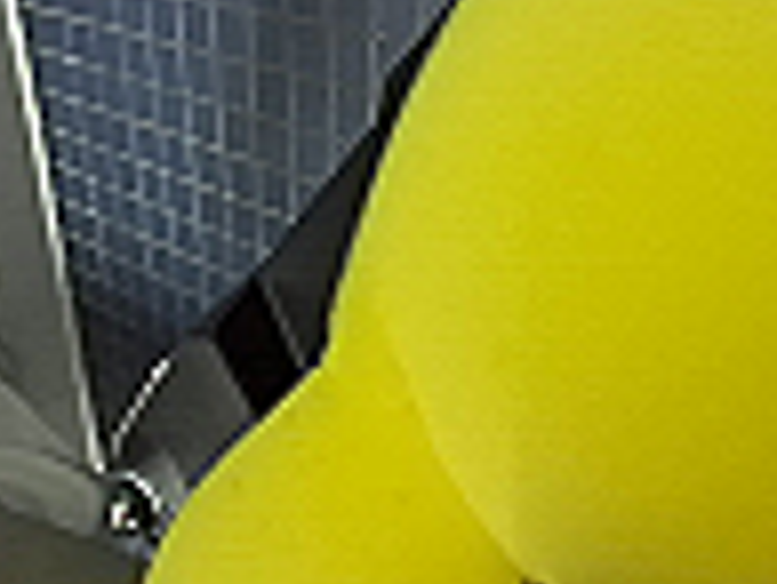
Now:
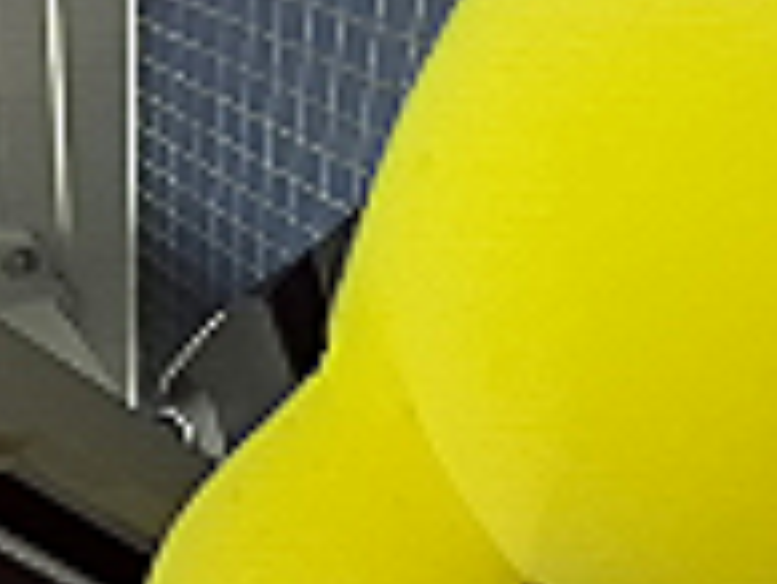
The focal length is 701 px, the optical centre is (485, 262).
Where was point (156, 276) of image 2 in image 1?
[95, 316]
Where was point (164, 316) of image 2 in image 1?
[112, 358]
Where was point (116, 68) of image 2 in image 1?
[11, 104]
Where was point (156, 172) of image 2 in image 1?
[82, 211]
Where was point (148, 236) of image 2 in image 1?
[79, 277]
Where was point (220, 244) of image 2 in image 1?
[159, 275]
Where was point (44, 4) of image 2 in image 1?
out of view
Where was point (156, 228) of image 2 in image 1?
[86, 268]
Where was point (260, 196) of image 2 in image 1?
[193, 219]
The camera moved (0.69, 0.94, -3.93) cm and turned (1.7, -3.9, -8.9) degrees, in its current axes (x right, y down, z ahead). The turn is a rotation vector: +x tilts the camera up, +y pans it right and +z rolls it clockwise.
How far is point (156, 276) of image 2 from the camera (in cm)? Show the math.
Same point in image 1: (95, 316)
Lens distortion: small
Corrected for the turn = (95, 316) rotated by (-1.7, 3.9, 8.9) degrees = (150, 279)
Disparity in x = 150 − 156 = -6 px, too small to triangulate
Estimated depth ≈ 115.7 cm
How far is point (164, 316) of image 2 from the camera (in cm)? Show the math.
Same point in image 1: (112, 358)
Lens distortion: small
Corrected for the turn = (112, 358) rotated by (-1.7, 3.9, 8.9) degrees = (158, 322)
Disparity in x = 158 − 164 = -6 px, too small to triangulate
Estimated depth ≈ 116.5 cm
